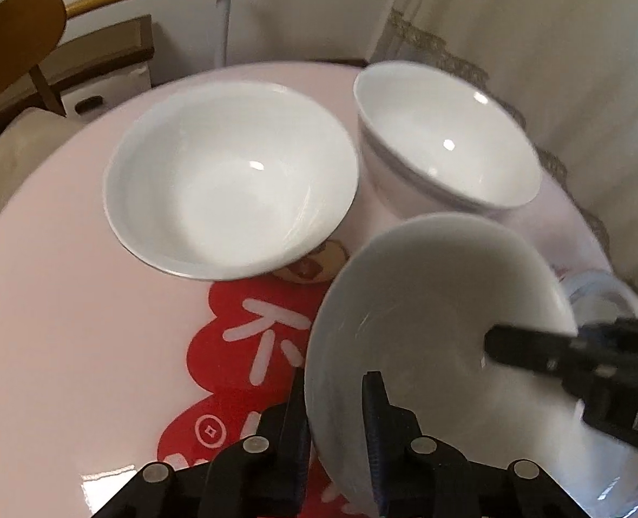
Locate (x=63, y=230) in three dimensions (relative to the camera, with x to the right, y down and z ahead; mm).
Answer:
(-158, -23, 165)

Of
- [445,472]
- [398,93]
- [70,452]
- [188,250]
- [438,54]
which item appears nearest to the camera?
[445,472]

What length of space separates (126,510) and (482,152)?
0.289 meters

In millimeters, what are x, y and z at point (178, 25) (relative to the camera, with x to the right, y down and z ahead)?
(-544, -913, 987)

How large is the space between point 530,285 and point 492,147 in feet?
0.477

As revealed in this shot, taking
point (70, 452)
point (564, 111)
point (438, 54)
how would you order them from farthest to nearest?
point (438, 54)
point (564, 111)
point (70, 452)

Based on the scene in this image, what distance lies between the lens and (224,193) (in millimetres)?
197

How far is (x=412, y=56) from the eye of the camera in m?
1.152

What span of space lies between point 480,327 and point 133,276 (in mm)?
180

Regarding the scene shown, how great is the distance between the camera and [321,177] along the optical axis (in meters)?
0.189

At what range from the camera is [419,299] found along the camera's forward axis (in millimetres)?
153

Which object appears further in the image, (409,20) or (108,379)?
(409,20)

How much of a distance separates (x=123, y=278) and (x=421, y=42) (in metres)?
1.355

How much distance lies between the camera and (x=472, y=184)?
23.4 cm

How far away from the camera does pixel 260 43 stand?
1251 millimetres

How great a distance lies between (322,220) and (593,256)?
26.8 cm

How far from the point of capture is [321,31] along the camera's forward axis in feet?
4.247

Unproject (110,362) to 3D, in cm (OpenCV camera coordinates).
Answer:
(-10.1, 4.6, 13.4)

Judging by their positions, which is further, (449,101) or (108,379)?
(449,101)

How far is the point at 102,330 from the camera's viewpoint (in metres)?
0.140

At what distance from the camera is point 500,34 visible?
78.3cm

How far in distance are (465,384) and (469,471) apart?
106 millimetres

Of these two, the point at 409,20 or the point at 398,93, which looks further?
the point at 409,20
